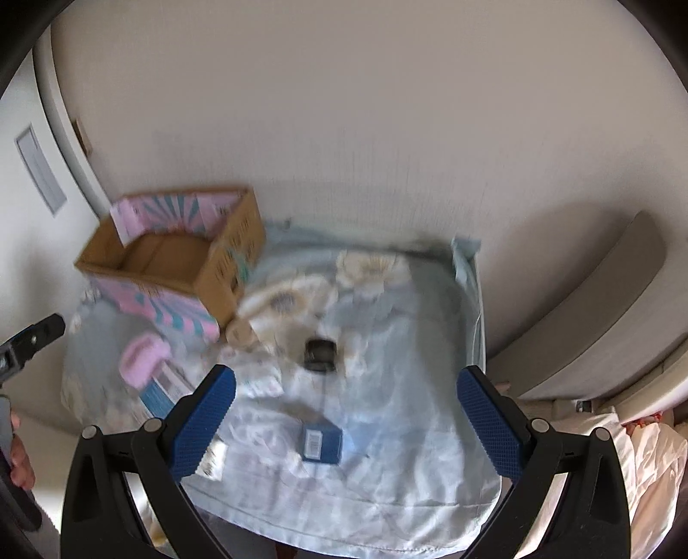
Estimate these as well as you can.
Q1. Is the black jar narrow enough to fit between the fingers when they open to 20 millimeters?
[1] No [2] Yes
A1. 1

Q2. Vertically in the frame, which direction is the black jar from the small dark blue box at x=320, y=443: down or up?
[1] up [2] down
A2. 1

